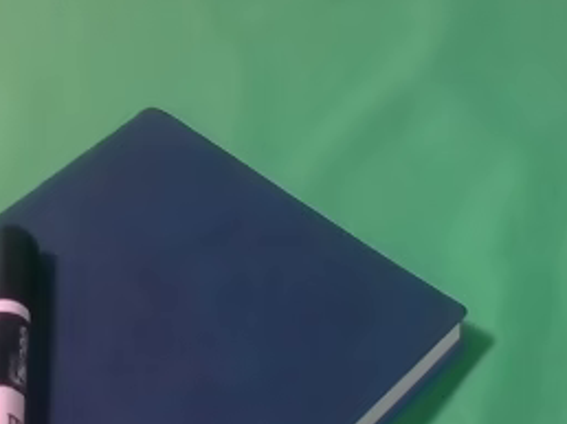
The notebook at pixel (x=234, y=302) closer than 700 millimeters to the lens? yes
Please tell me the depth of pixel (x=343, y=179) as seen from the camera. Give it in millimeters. roughly 492 millimeters
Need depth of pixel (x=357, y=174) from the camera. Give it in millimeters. roughly 493 millimeters
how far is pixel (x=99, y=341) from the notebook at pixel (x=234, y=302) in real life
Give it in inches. roughly 1.7 inches
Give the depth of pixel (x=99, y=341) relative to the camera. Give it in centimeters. roughly 43.8 centimeters
